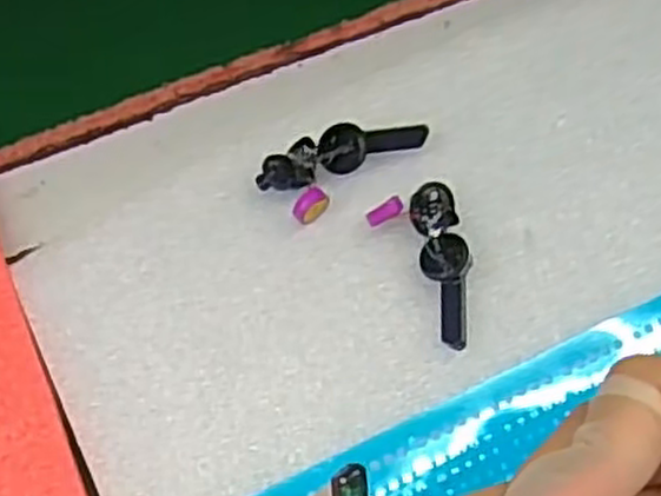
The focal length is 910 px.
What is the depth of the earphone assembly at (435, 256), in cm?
27.7
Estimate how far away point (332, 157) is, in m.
0.285
